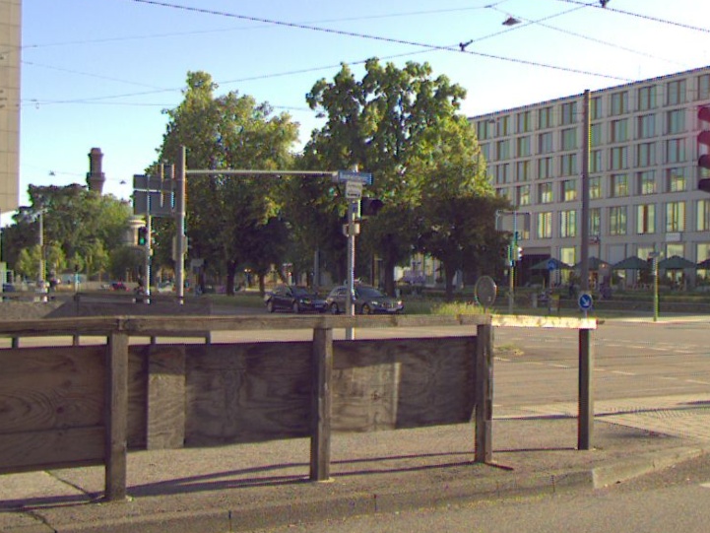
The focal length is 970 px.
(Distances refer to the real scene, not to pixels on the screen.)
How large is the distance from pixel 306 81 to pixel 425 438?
197ft

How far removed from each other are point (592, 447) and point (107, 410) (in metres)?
4.08

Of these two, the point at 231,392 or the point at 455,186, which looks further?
the point at 455,186

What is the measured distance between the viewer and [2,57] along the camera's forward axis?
38.4 metres

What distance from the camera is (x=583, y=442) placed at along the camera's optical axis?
26.9ft

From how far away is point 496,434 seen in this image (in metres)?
8.51

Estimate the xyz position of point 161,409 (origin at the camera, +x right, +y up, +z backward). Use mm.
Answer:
(-1200, -843, -5910)

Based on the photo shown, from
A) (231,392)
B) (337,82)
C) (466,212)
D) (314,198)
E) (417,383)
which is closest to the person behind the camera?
(231,392)

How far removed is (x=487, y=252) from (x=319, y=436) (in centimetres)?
5251

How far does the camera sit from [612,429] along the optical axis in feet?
29.8

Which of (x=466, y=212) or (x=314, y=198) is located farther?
(x=314, y=198)

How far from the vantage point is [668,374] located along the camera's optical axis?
1499 cm

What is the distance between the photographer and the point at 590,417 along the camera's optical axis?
9777 mm

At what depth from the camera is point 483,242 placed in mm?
59944

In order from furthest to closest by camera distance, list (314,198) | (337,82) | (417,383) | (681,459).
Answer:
(314,198) > (337,82) > (681,459) > (417,383)

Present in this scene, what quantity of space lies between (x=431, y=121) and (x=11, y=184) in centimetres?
3273

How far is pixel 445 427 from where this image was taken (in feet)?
28.9

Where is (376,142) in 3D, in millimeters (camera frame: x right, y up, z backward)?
(1422, 8181, -66593)

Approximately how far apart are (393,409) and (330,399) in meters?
0.53

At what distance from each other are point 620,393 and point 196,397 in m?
7.46

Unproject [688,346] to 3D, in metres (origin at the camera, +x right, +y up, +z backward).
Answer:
(7.20, -1.66, -21.30)

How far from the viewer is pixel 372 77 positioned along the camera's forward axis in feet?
213

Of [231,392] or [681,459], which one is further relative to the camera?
[681,459]
